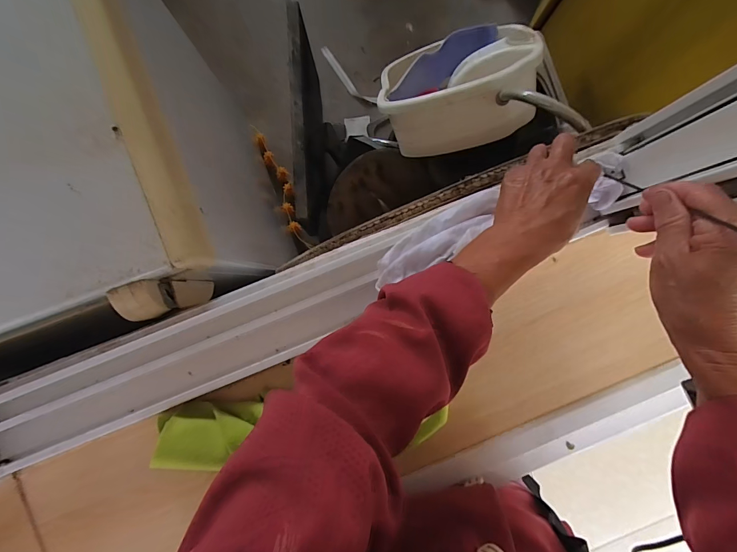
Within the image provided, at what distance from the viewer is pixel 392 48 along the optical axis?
1233 mm

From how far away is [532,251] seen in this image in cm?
28.4

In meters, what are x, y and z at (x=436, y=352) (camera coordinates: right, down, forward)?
(0.045, 0.051, 0.239)

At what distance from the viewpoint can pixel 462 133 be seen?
2.785 ft

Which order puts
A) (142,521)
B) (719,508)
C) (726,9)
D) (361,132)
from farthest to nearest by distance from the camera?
(361,132), (726,9), (142,521), (719,508)

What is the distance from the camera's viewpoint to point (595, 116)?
993mm

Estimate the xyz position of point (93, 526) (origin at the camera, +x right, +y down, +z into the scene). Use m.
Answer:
(-0.302, 0.276, 0.391)

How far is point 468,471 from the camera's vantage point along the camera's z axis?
394mm

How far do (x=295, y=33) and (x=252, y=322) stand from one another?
30.06 inches

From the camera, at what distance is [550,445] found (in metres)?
0.417

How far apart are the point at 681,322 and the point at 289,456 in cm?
27.0

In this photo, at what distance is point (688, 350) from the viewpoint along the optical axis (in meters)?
0.244

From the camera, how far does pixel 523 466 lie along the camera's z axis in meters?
0.418

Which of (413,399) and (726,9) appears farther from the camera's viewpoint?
(726,9)

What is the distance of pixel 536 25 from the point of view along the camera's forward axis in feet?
3.377

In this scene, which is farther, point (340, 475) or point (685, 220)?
point (685, 220)

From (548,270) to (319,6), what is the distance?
4.291 feet

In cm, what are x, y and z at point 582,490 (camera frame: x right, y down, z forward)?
(66.8, 67.2, 111.4)

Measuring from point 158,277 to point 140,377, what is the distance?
108 mm

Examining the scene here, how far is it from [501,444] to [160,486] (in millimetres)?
385

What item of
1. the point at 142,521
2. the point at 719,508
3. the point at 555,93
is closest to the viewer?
the point at 719,508

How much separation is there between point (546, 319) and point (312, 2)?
135.9 cm

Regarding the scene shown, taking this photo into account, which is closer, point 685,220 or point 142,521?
point 685,220
